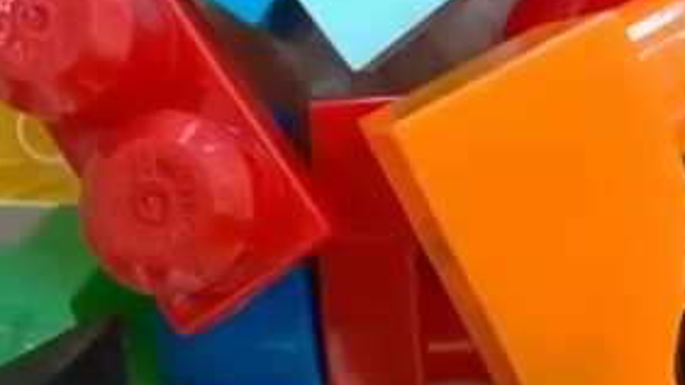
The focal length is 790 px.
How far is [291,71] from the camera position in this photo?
0.18 m

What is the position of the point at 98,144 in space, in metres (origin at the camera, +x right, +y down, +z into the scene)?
(-0.040, -0.008, 0.130)

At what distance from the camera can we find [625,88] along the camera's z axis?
116mm

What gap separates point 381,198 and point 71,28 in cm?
5.9

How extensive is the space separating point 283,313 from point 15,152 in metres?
0.07

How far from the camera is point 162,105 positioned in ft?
0.43

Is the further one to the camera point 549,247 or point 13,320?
point 13,320

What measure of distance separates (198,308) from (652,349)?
7.3 cm

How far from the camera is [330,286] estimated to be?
148mm

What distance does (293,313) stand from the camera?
147 millimetres

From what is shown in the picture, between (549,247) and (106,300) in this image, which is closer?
(549,247)

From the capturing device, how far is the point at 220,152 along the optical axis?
0.405ft

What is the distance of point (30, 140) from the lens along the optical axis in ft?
0.53

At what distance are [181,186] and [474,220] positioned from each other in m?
0.04

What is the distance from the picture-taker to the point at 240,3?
0.14 metres

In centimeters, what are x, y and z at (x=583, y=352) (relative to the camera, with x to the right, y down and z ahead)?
(3.8, 2.5, 12.2)

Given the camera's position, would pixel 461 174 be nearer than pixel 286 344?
Yes

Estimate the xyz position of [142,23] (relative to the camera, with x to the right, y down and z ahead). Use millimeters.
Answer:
(-31, -26, 125)

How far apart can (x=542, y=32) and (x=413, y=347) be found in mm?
61

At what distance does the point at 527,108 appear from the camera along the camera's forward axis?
0.12m

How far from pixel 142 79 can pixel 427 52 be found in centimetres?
7.1
